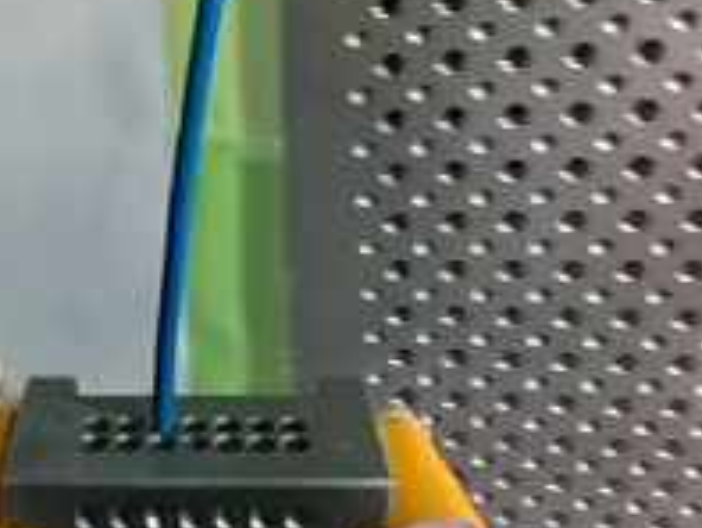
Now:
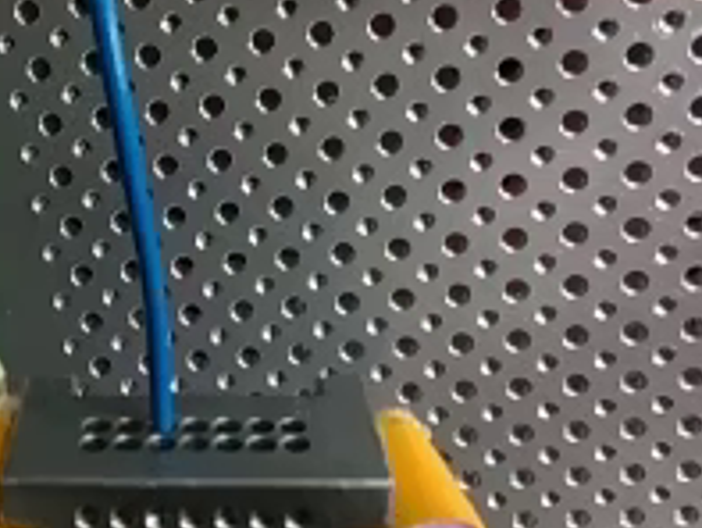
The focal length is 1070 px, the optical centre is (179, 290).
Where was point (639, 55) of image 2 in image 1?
out of view
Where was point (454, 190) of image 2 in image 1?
out of view
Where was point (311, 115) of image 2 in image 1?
[698, 9]
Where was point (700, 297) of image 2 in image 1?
out of view
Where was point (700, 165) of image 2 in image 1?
out of view
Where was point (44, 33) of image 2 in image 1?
out of view
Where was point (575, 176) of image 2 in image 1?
out of view
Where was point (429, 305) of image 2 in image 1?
out of view
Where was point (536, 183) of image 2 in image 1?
out of view
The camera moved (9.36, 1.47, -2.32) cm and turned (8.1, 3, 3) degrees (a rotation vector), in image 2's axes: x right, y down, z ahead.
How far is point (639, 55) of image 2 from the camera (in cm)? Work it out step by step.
In image 1: out of view, so can't triangulate
Depth: about 35.5 cm
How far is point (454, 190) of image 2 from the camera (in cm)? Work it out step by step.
In image 1: out of view, so can't triangulate
Depth: about 38.3 cm
